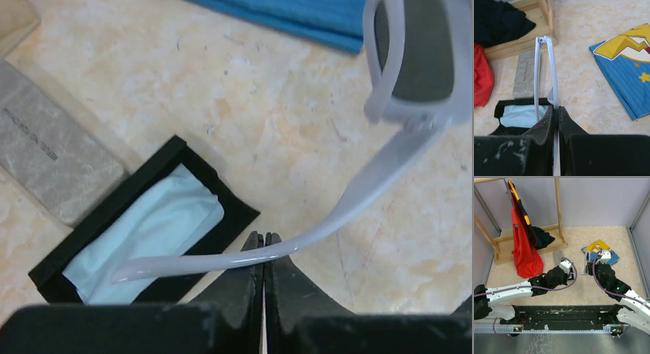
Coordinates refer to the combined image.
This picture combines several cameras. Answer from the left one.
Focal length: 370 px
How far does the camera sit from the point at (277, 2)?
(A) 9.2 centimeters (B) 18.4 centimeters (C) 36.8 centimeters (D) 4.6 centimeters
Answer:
C
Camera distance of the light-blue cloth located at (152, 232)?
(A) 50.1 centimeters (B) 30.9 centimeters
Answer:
B
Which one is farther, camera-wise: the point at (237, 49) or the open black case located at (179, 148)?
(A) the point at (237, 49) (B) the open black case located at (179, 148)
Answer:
A
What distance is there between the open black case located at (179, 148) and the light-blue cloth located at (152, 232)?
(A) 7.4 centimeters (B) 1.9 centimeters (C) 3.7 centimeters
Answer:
A
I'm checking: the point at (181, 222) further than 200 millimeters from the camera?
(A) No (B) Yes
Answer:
B
